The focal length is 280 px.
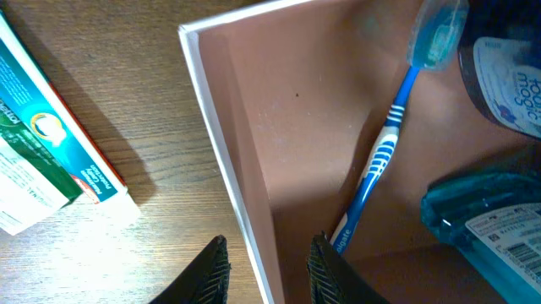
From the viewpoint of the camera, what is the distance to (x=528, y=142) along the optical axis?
0.19m

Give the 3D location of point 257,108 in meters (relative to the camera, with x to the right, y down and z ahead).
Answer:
(-0.008, -0.029, 0.176)

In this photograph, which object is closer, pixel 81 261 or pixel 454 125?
pixel 454 125

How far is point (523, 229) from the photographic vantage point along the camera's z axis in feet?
0.48

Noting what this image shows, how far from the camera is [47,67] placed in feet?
0.54

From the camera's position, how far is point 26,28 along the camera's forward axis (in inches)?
6.18

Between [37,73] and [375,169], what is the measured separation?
0.706 ft

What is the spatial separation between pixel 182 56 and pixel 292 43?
6.6 centimetres

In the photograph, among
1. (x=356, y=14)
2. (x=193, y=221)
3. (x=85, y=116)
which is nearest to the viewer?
(x=356, y=14)

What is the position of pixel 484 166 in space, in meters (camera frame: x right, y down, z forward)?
(0.153, 0.010, 0.193)

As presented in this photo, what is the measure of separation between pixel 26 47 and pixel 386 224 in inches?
10.42

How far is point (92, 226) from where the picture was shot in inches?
8.30

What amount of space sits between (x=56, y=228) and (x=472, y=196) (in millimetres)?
304

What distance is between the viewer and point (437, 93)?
175 millimetres

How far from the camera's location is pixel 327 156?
191 mm

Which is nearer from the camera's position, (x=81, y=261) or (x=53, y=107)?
(x=53, y=107)

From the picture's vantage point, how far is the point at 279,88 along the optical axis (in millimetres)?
172
